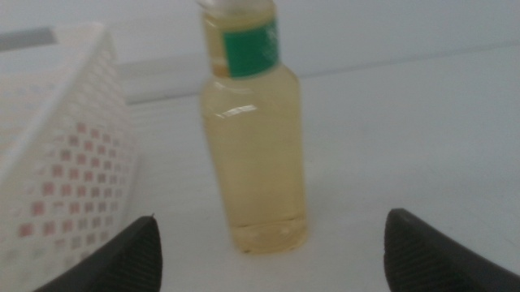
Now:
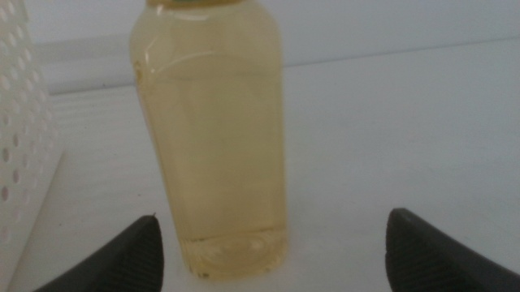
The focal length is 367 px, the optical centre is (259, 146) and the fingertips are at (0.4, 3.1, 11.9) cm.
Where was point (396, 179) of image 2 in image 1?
[401, 180]
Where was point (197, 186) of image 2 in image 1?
[242, 186]
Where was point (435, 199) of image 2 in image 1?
[431, 198]
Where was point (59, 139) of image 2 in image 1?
[135, 145]
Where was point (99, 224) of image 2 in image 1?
[170, 213]
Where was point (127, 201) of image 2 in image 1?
[190, 195]
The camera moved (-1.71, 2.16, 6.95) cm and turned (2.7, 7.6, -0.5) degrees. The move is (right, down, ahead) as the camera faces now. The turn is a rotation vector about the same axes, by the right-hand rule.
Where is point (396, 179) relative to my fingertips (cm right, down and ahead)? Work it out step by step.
Same point in image 1: (401, 180)
Lens distortion: small
With the camera's turn undone = (401, 180) rotated by (-2.7, -7.6, 0.5) degrees = (348, 197)
Disparity in x = 348 - 396 = -48 px
Pixels from centre = 348 - 259 = 89 px
Depth = (focal length * move right - pixels from centre * move ahead) / disparity = (367 * (-1.71) - 89 * 6.95) / (-48) = (-627.57 - 618.55) / (-48) = -1246.12 / (-48) = 26.0 cm
Right of the camera = (x - centre x) * depth / focal length = (396 - 259) * 26.0 / 367 = 9.7 cm
Down from the camera = (y - centre y) * depth / focal length = (179 - 146) * 26.0 / 367 = 2.3 cm
Offset = (right, down, depth) - fingertips = (9.7, 2.3, 26.0) - (0.4, 3.1, 11.9) = (9.3, -0.8, 14.1) cm
Between the fingers? no
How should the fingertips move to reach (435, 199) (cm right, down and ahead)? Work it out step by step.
Same point in image 1: (431, 198)
Lens distortion: small
With the camera's turn undone = (431, 198) rotated by (-2.7, -7.6, 0.5) degrees = (375, 214)
Disparity in x = 375 - 435 = -60 px
Pixels from centre = 375 - 259 = 116 px
Depth = (focal length * move right - pixels from centre * move ahead) / disparity = (367 * (-1.71) - 116 * 6.95) / (-60) = (-627.57 - 806.2) / (-60) = -1433.77 / (-60) = 23.9 cm
Right of the camera = (x - centre x) * depth / focal length = (435 - 259) * 23.9 / 367 = 11.5 cm
Down from the camera = (y - centre y) * depth / focal length = (199 - 146) * 23.9 / 367 = 3.5 cm
Offset = (right, down, depth) - fingertips = (11.5, 3.5, 23.9) - (0.4, 3.1, 11.9) = (11.1, 0.4, 12.0) cm
Between the fingers? no
